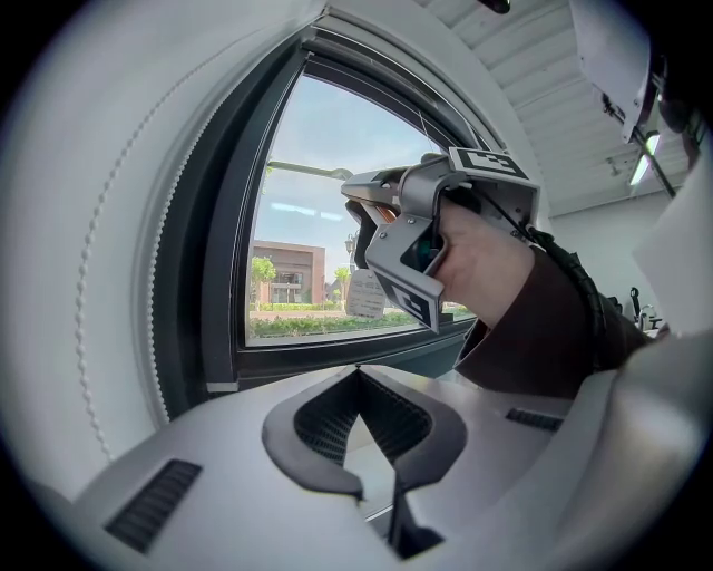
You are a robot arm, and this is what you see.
the point at (432, 299) camera range ... 102 mm
camera distance the point at (362, 337) minus the point at (380, 196) ... 90 mm
camera range to the point at (486, 317) ... 113 mm
proximity winner the point at (207, 330) vs the point at (252, 181) ... the point at (207, 330)
